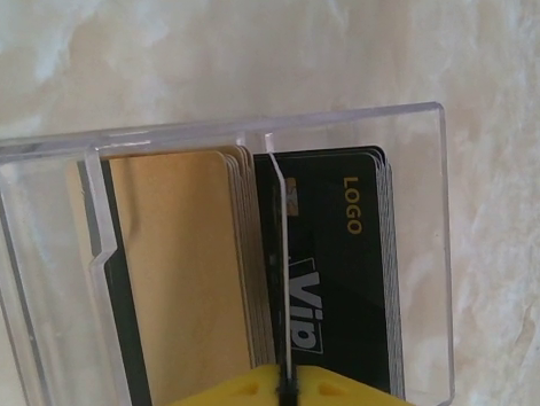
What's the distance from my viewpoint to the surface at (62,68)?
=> I'd estimate 131mm.
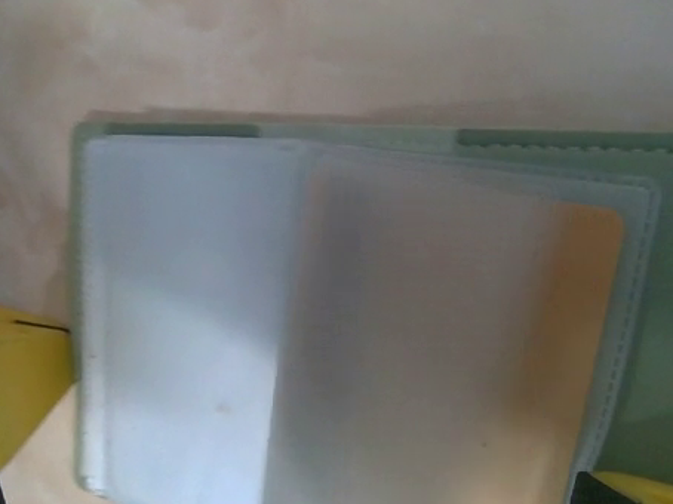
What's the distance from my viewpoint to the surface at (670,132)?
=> I'd estimate 97mm.
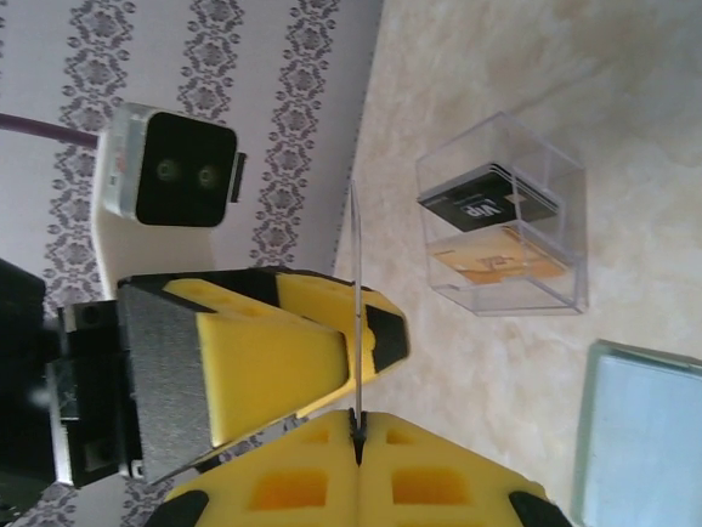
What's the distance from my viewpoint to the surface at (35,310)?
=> I'd estimate 203mm.
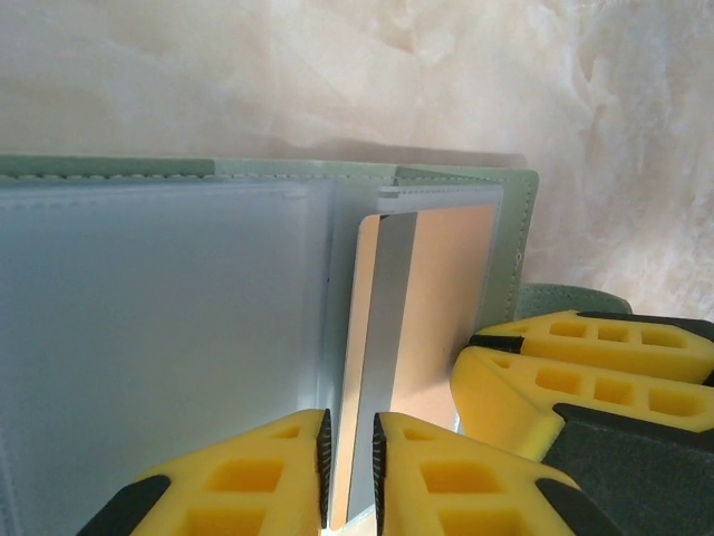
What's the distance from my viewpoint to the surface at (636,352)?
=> I'd estimate 116mm.
